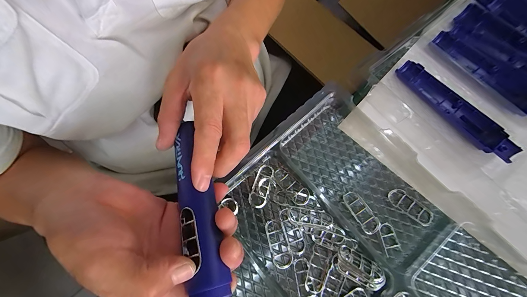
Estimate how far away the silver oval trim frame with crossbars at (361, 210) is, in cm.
28.1
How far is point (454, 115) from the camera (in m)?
0.30
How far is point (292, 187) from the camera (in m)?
0.28
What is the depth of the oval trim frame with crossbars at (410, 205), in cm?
28.1
